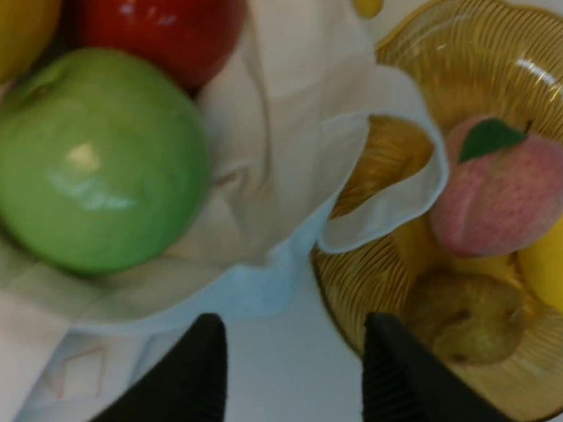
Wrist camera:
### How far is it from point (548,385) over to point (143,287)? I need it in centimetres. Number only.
26.8

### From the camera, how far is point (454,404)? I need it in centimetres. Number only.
8.0

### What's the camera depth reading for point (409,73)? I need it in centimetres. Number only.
32.1

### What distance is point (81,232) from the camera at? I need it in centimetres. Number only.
18.3

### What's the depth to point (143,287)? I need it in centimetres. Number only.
20.2

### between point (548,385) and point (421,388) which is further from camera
point (548,385)

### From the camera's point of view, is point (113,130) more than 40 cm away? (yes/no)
no

